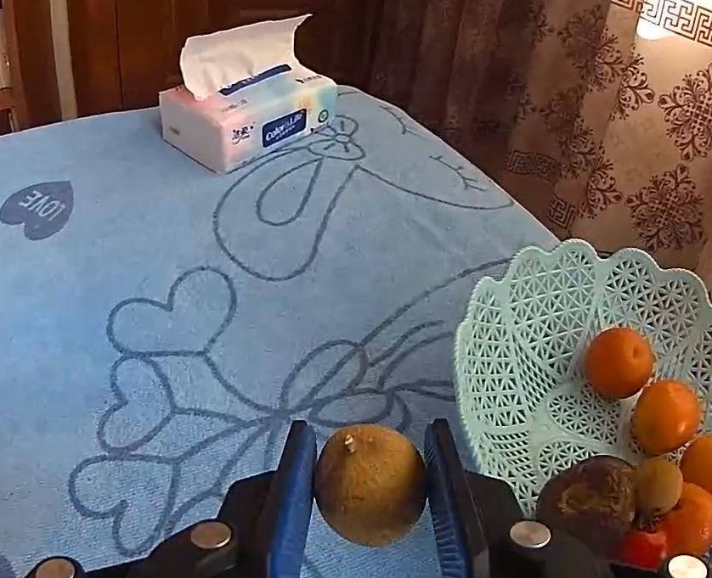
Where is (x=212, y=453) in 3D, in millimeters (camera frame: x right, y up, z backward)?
(-64, -73, -219)

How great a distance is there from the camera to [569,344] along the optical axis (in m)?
0.279

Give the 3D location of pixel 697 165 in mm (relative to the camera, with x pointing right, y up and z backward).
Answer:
(483, 178, -613)

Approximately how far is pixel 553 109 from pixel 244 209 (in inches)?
30.02

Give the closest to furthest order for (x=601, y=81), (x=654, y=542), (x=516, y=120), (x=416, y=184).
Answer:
(x=654, y=542) → (x=416, y=184) → (x=601, y=81) → (x=516, y=120)

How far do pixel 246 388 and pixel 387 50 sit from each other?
3.312 ft

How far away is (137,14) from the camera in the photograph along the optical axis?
1082mm

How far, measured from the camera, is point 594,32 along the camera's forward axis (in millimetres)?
775

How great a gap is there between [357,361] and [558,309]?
0.117 metres

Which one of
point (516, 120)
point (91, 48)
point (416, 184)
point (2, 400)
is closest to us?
point (2, 400)

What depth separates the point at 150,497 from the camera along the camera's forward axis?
199mm

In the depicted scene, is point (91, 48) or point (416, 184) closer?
point (416, 184)

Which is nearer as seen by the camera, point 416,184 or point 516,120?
point 416,184

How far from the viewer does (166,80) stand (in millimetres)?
1214

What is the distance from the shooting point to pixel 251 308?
0.287 metres

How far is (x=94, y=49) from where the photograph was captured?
1108 millimetres

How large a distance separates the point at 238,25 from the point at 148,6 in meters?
0.236

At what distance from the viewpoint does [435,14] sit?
34.62 inches

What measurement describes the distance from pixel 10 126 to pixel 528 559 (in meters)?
1.332

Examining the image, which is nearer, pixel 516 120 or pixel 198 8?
pixel 516 120

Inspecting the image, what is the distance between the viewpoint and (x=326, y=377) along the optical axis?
0.259 metres

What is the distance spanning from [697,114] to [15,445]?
79.7 centimetres

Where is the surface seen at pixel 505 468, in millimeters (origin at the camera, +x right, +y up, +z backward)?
(66, -80, -216)
